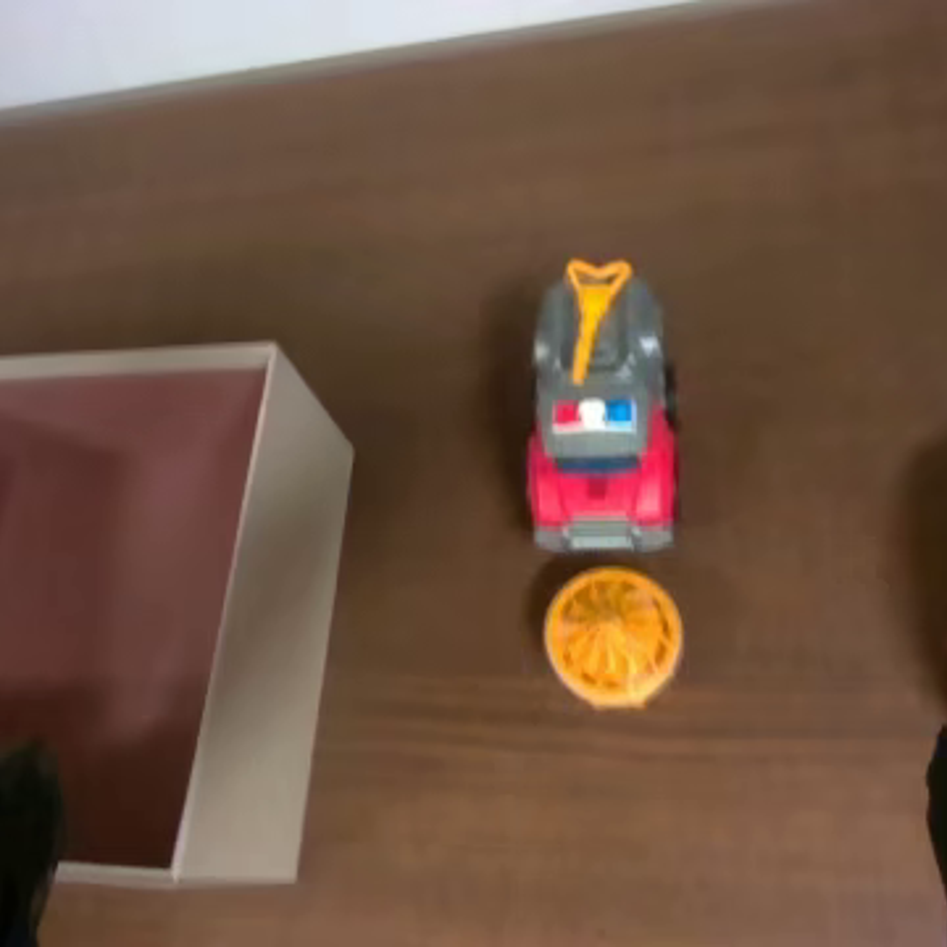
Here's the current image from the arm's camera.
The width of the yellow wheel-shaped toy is five centimetres.
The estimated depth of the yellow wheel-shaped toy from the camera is thirty-two centimetres.
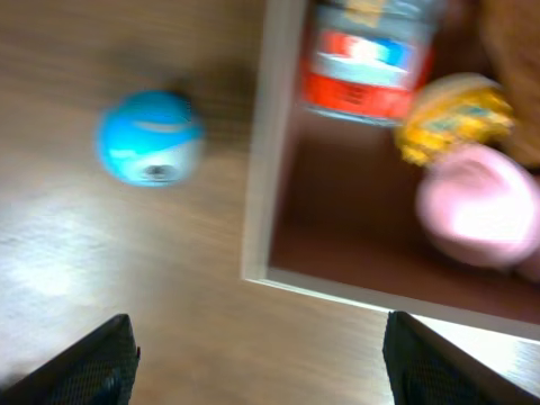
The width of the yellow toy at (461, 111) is three centimetres.
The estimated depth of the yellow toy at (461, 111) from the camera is eighteen centimetres.
